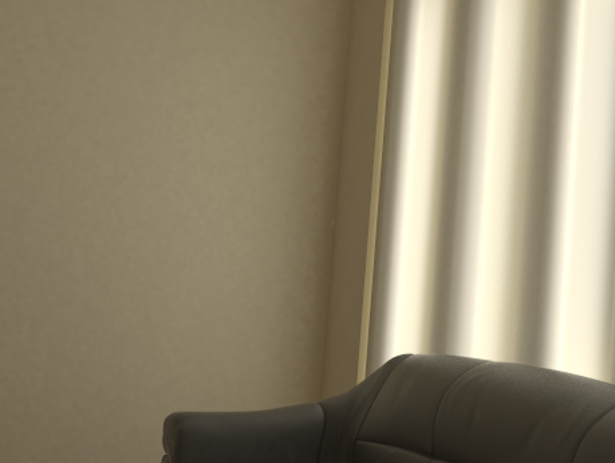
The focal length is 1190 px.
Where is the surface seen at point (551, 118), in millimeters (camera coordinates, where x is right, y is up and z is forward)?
(821, 378, 3937)

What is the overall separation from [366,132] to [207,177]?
0.72 metres

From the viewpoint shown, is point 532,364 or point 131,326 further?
point 131,326

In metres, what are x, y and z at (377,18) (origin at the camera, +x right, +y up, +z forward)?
(0.31, 0.94, 5.21)

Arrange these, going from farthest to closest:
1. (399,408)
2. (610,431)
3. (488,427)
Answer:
1. (399,408)
2. (488,427)
3. (610,431)

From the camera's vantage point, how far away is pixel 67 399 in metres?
5.00

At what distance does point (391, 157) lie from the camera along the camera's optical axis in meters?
4.96

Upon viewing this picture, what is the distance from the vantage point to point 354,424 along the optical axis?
165 inches

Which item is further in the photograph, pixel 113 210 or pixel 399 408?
pixel 113 210

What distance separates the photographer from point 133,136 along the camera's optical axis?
5.07m

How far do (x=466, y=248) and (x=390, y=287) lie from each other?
1.95 feet

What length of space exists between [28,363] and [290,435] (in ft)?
4.31

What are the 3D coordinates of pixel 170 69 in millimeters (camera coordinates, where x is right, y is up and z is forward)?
(-581, 695, 5124)

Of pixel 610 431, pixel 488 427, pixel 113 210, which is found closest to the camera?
pixel 610 431

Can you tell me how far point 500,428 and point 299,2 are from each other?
261 cm

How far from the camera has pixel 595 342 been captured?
365cm

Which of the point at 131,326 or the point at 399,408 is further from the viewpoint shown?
the point at 131,326

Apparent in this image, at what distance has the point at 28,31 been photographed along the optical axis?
192 inches

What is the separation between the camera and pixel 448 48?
459 centimetres

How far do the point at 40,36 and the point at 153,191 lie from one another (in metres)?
0.78

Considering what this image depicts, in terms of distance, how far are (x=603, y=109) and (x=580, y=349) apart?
762 mm

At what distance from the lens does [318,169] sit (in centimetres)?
542

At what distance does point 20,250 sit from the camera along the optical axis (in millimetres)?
4900
